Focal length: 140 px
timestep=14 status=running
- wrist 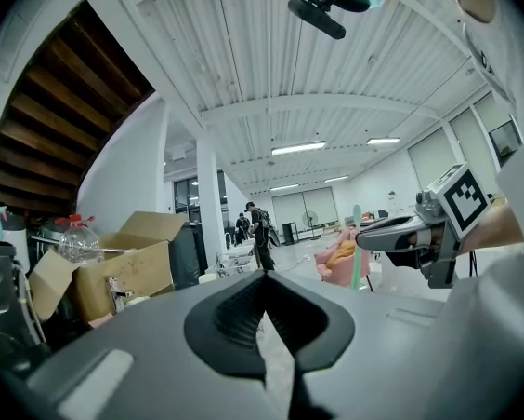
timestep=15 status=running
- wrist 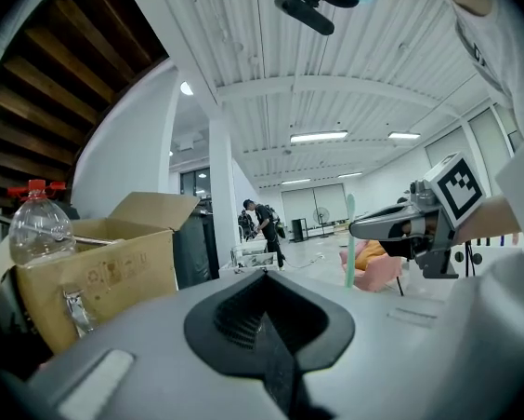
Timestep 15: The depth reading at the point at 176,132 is 3.39 meters.
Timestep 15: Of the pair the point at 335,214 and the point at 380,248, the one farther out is the point at 335,214.
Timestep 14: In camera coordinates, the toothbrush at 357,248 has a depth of 0.20 meters.
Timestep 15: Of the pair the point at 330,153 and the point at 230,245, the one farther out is the point at 330,153.
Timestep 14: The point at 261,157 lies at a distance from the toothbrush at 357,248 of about 3.50 meters.
